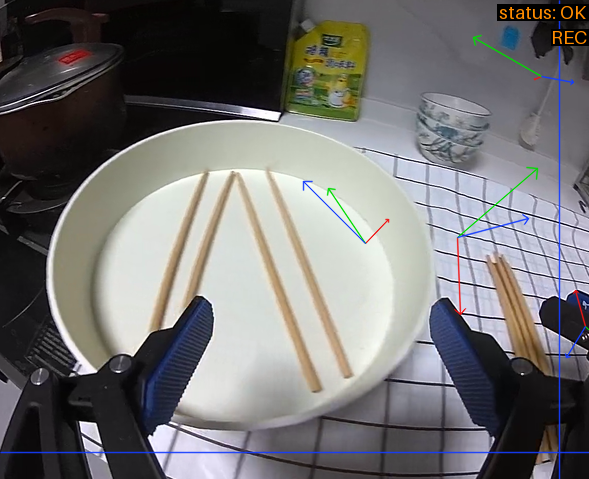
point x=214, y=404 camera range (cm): 18.1
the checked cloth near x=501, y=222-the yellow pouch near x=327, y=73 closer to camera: checked cloth
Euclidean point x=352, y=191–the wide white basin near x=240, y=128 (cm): 13.6
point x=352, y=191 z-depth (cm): 31.4
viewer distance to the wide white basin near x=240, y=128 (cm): 31.8
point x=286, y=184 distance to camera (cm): 33.8
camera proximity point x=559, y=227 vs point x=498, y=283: point x=498, y=283
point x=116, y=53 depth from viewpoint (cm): 26.3
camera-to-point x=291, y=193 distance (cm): 32.9
